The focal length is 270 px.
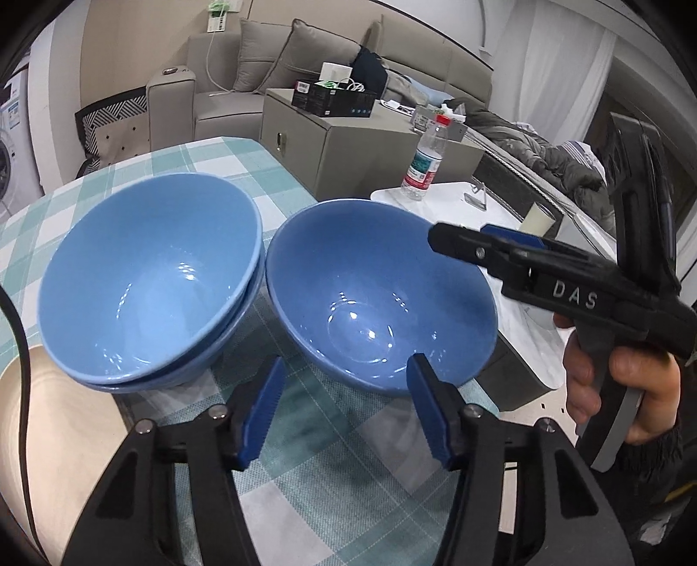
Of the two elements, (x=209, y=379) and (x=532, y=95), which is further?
(x=532, y=95)

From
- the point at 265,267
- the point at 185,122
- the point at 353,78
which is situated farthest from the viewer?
the point at 353,78

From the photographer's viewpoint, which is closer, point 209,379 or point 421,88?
point 209,379

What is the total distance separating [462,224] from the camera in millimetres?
632

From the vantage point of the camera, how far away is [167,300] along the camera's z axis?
0.190m

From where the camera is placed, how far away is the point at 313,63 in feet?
3.102

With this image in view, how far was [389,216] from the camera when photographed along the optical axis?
0.767ft

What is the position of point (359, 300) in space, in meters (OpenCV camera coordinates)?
(0.011, 0.010, 0.244)

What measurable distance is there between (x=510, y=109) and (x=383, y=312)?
3409 millimetres

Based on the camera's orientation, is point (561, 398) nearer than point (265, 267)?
No

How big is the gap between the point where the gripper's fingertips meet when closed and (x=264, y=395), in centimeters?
5.3

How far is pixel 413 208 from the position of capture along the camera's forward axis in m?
0.603

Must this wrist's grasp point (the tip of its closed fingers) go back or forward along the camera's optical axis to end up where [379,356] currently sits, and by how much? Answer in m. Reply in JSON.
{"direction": "forward", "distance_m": 0.085}

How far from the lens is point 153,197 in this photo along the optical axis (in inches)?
6.73

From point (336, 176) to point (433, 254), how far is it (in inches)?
17.95

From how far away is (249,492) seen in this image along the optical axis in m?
0.136

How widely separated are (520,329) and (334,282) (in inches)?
16.27

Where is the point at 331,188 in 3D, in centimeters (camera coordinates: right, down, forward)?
(-3.8, -24.8, 62.7)

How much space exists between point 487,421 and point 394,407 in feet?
0.493

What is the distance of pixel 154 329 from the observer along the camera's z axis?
175mm

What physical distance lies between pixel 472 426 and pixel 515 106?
3499 mm

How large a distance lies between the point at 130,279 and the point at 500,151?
63.85 inches

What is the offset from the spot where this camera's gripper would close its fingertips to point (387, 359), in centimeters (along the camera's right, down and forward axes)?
(3.4, 2.3, 8.4)

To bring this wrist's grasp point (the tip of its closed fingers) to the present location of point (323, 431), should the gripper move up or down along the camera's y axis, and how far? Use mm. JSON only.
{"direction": "down", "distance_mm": 72}

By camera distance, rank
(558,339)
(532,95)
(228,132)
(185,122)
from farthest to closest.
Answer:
1. (532,95)
2. (228,132)
3. (185,122)
4. (558,339)

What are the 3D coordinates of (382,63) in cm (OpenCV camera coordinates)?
(20.1, -126.8, 109.1)

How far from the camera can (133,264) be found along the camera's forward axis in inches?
6.93
